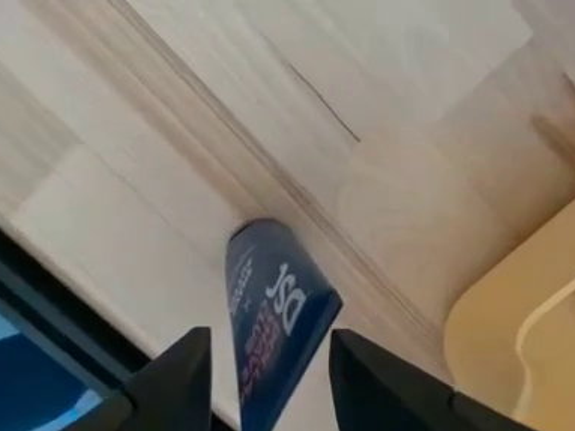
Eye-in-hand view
Relative to the jaws and in their own frame, the small dark blue tube at <273, 329> is 0.0 cm left, 0.2 cm up and 0.6 cm forward.
